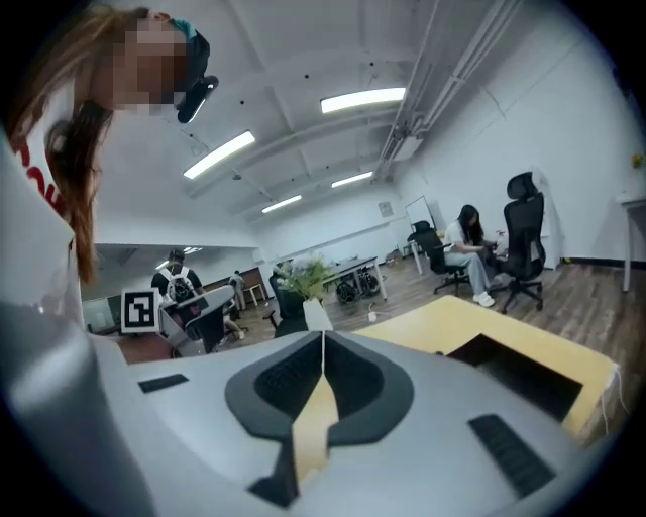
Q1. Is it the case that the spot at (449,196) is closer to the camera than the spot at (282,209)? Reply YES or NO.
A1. YES.

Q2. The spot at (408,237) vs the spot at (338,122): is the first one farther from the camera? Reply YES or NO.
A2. YES.

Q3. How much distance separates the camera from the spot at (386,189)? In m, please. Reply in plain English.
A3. Maybe 4.84 meters.

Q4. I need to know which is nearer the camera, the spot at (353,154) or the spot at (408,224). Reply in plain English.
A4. It looks like the spot at (353,154) is nearer.

